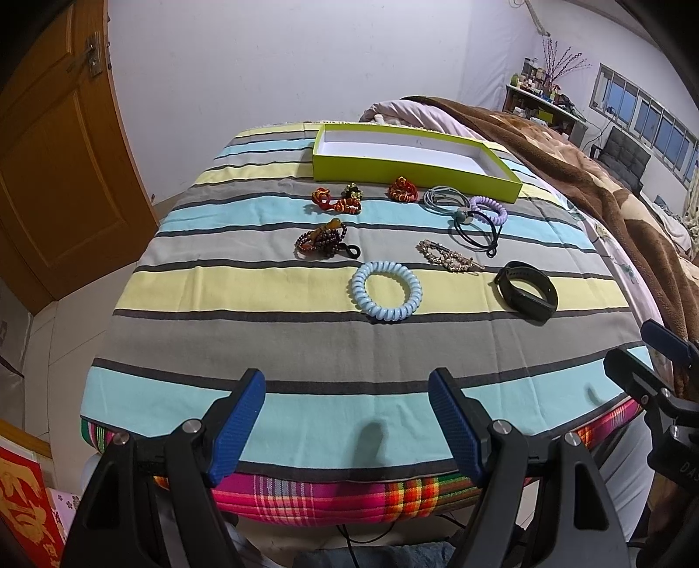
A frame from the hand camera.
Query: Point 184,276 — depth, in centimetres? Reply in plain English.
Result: The range from the camera to point 184,276 is 19.9 cm.
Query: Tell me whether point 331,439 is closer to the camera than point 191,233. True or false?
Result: true
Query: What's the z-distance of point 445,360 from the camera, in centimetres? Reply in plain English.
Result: The distance from the camera to point 445,360 is 16.3 cm.
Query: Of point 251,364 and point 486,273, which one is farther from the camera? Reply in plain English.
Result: Looking at point 486,273 and point 251,364, the one further back is point 486,273.
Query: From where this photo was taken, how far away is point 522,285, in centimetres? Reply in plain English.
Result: The range from the camera to point 522,285 is 20.8 cm.
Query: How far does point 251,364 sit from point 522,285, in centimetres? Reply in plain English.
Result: From point 522,285 to point 251,364 it is 23.3 cm.
